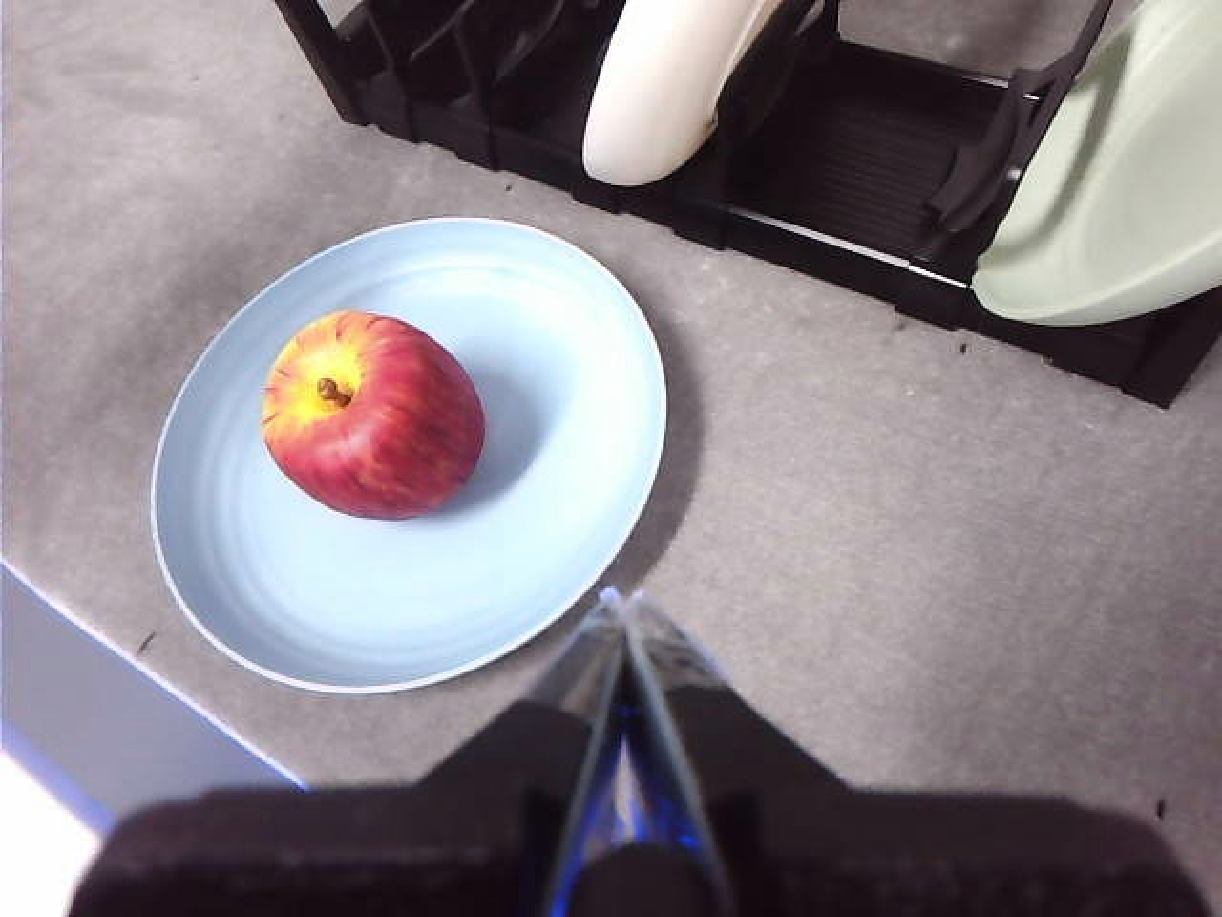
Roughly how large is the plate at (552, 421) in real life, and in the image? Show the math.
True span ≈ 19.8 cm
Edges: (165, 577), (651, 334)
Span in the image = √((651 - 165)² + (577 - 334)²) = 543 px
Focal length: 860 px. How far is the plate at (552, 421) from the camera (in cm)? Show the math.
Depth = focal length × true span / span in the image = 860 × 19.8 / 543 = 31.4 cm
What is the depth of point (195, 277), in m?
0.409
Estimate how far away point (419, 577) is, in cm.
31.6
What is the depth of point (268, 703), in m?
0.309
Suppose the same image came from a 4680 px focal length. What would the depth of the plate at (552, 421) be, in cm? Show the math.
Depth = focal length × true span / span in the image = 4680 × 19.8 / 543 = 170.7 cm
